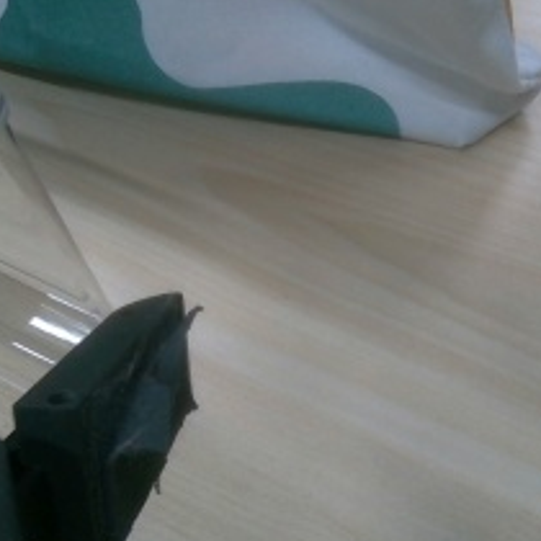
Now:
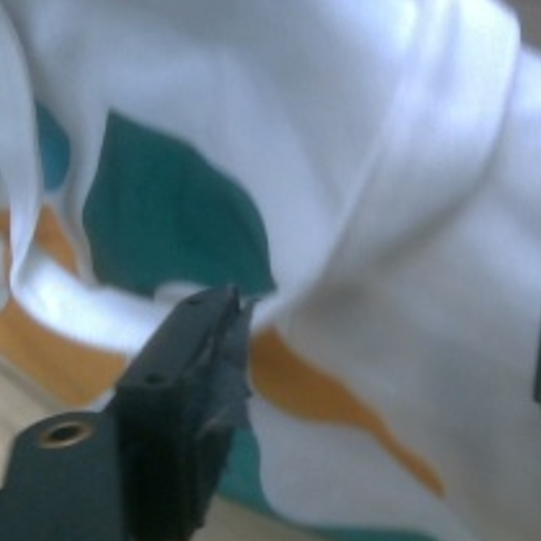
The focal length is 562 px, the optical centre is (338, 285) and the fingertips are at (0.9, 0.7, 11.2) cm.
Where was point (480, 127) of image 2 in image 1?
out of view
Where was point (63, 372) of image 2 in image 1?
out of view
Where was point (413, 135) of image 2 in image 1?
out of view
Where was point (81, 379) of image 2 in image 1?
out of view
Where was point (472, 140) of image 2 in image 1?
out of view
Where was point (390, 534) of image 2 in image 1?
[308, 86]
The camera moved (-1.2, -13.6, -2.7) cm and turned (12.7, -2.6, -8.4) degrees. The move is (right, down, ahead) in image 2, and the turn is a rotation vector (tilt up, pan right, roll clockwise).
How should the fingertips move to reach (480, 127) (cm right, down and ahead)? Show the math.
In image 1: out of view, so can't triangulate
Depth by eye ≈ 11.9 cm
Right of the camera = (x - centre x) · depth / focal length = (480 - 338) · 11.9 / 562 = 3.0 cm
Down from the camera = (y - centre y) · depth / focal length = (127 - 285) · 11.9 / 562 = -3.3 cm
Offset = (right, down, depth) - fingertips = (3.0, -3.3, 11.9) - (0.9, 0.7, 11.2) = (2.1, -4.0, 0.7) cm
Would closing now pinch that exact spot? no
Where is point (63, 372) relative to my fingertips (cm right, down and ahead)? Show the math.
In image 1: out of view, so can't triangulate
Depth by eye ≈ 28.7 cm
Right of the camera ≈ -14.2 cm
Down from the camera ≈ 4.5 cm
Offset = (right, down, depth) - fingertips = (-14.2, 4.5, 28.7) - (0.9, 0.7, 11.2) = (-15.1, 3.8, 17.5) cm
Would closing now pinch that exact spot? no
